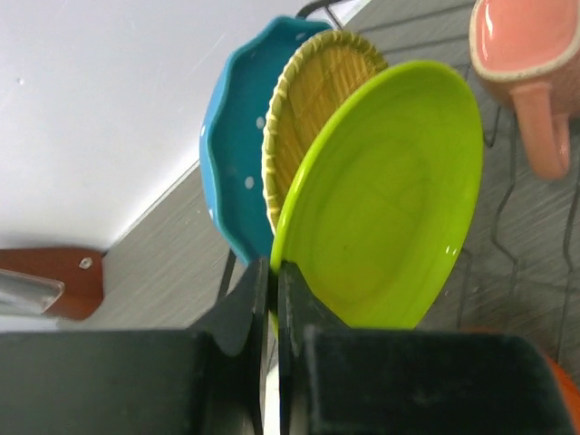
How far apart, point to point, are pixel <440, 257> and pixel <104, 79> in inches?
16.6
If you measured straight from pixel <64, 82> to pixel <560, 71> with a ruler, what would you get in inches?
18.5
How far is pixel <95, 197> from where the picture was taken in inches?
23.3
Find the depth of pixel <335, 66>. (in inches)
10.3
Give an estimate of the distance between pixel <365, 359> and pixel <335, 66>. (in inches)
10.1
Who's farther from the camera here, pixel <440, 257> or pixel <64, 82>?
pixel <64, 82>
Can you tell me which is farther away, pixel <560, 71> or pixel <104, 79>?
pixel <104, 79>
